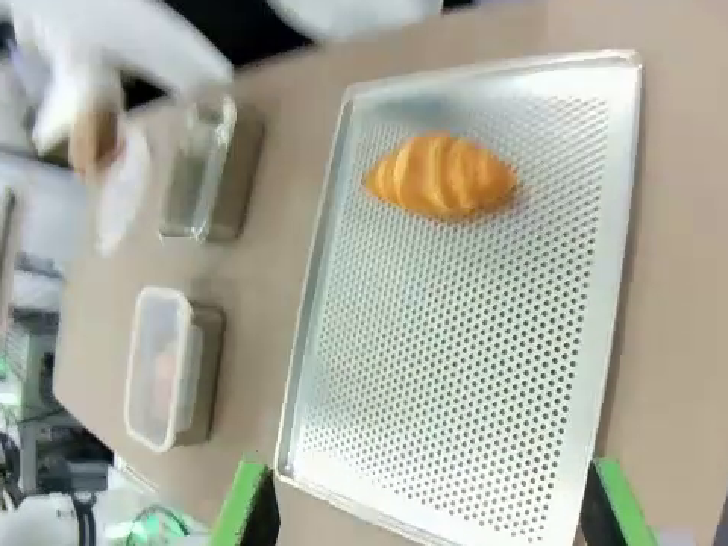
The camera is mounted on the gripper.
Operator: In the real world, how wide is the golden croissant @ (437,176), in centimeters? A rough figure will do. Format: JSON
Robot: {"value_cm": 7}
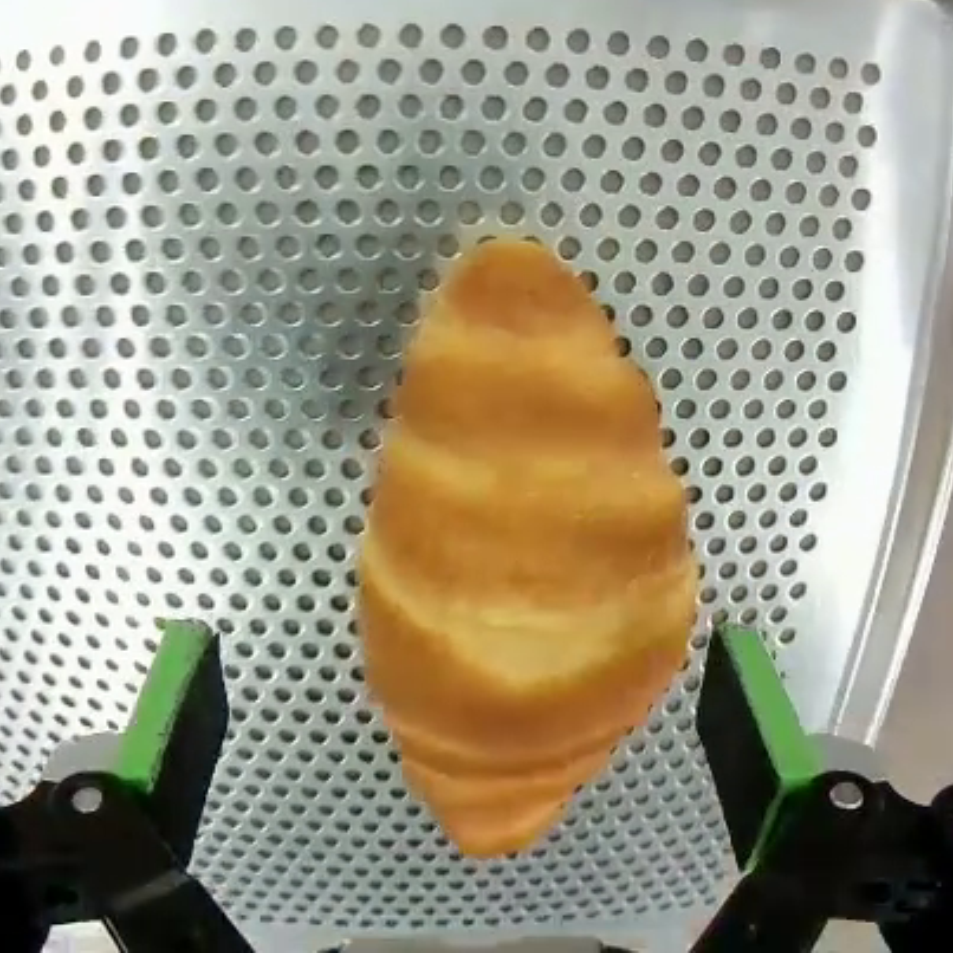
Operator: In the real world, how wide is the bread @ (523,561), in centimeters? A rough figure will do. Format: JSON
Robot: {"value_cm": 6}
